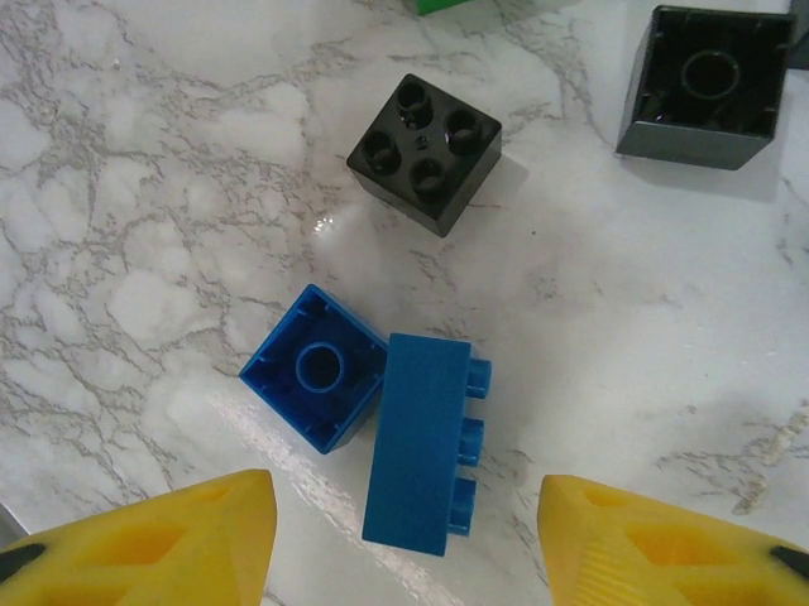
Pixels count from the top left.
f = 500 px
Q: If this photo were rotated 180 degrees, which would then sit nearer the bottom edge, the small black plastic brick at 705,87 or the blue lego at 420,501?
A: The small black plastic brick.
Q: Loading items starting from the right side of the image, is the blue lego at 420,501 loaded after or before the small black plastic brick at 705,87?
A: After.
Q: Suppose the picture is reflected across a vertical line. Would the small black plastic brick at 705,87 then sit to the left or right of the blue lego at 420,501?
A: Left.
